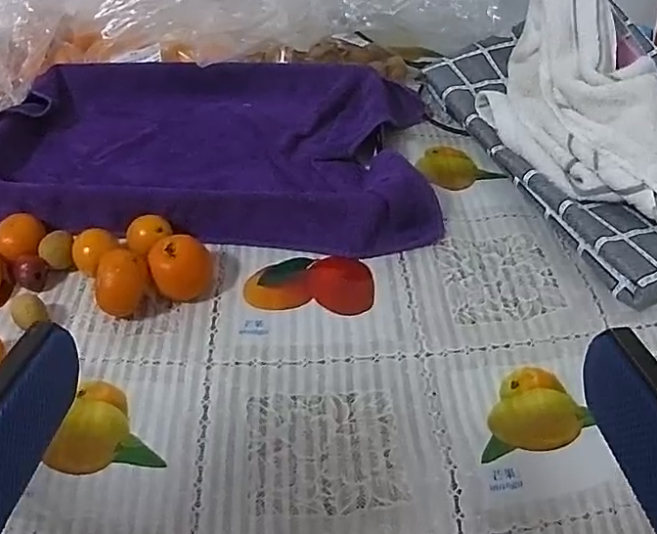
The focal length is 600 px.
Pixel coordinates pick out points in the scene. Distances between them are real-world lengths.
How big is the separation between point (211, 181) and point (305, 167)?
0.08 metres

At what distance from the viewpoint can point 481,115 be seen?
0.49 meters

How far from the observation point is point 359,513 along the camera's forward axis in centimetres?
27.7

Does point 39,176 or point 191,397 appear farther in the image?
point 39,176

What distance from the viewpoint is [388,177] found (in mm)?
408

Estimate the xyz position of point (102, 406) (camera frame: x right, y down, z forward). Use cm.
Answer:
(-12.5, 8.2, 31.6)

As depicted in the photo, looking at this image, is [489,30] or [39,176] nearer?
[39,176]

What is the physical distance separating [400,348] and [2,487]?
28.8cm

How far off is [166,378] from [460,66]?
0.39 metres

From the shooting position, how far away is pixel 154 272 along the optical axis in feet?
1.18

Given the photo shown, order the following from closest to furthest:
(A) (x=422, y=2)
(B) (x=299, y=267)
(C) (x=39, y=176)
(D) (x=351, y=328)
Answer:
(D) (x=351, y=328)
(B) (x=299, y=267)
(C) (x=39, y=176)
(A) (x=422, y=2)

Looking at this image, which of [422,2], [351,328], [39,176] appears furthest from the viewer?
[422,2]

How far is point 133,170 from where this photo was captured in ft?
1.54

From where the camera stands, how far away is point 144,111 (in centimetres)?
54.0

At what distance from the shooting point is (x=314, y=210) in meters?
0.40

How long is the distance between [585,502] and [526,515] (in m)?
0.03

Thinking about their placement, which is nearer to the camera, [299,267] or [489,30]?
[299,267]

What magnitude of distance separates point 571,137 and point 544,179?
0.127 feet

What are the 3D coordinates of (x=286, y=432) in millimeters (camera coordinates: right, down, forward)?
(-22, 88, 311)

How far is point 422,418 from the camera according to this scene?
1.042 ft

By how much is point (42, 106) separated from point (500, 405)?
459 millimetres

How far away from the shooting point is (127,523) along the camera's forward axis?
26.8 centimetres

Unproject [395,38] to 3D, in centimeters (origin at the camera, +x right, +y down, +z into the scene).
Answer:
(7.0, -23.4, 58.7)
